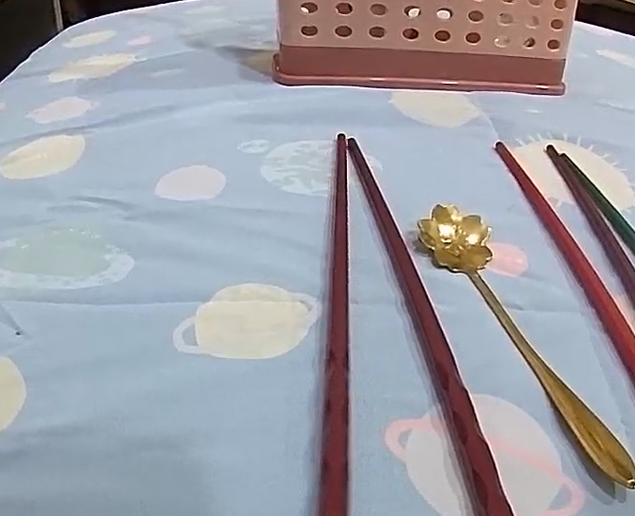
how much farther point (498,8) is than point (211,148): 1.9 inches
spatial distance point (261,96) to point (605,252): 7.8 inches
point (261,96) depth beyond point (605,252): 4.1 inches
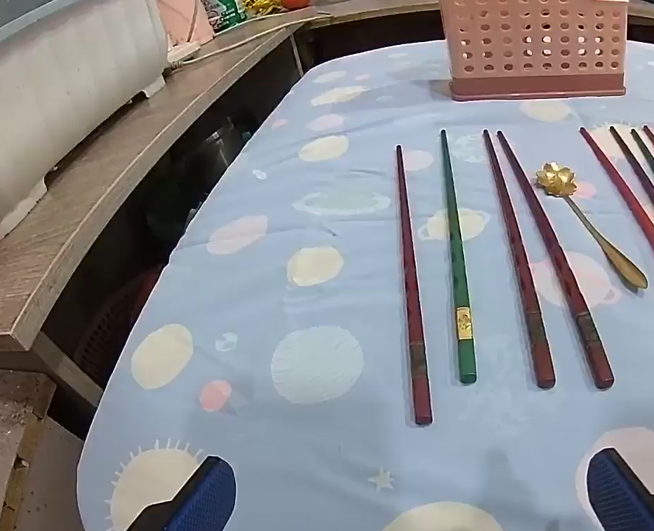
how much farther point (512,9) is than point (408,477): 6.4 inches
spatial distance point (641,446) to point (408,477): 3.9 inches
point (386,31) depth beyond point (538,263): 24.3 inches
